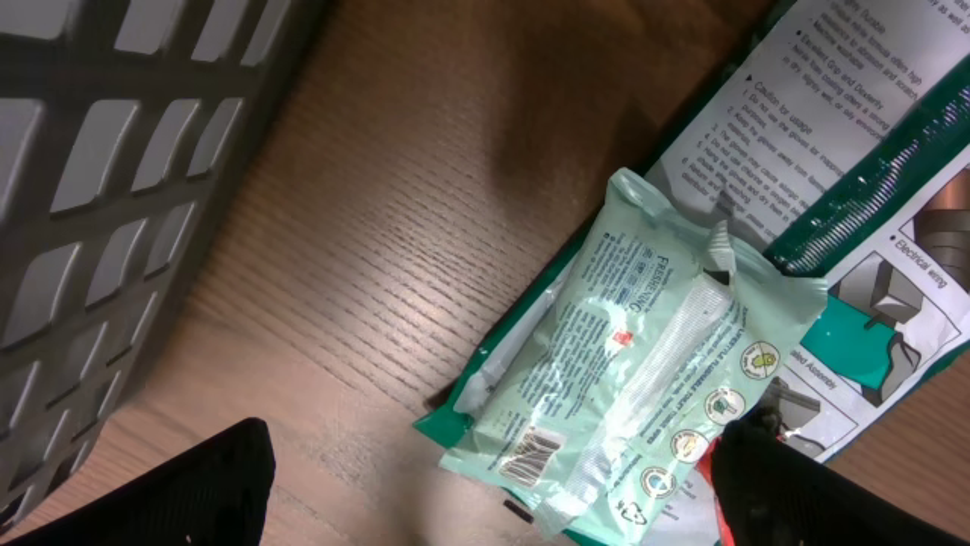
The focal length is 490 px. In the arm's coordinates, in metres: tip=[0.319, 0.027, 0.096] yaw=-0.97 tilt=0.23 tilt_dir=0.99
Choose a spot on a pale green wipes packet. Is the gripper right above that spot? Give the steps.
Pale green wipes packet: at (644, 364)
Going straight down, the gripper lands at: (510, 292)
Gap right in the image ≈ 0.048 m
Gap up in the image ≈ -0.013 m
Image right, in the arm's axes = (cos(yaw), sin(yaw)) = (cos(-0.97), sin(-0.97)) = (0.565, -0.825)
Image up, in the arm's axes = (-sin(yaw), cos(yaw)) = (0.825, 0.565)
Move = gap right × image right + gap up × image up = 0.048 × (0.565, -0.825) + (-0.013) × (0.825, 0.565) = (0.016, -0.047) m
Target = tip + move = (0.319, 0.027) + (0.016, -0.047) = (0.335, -0.020) m
Distance to move = √(0.016² + (-0.047)²) = 0.050 m
Lined up (within 0.02 m)? 0.050 ≥ 0.02, so no
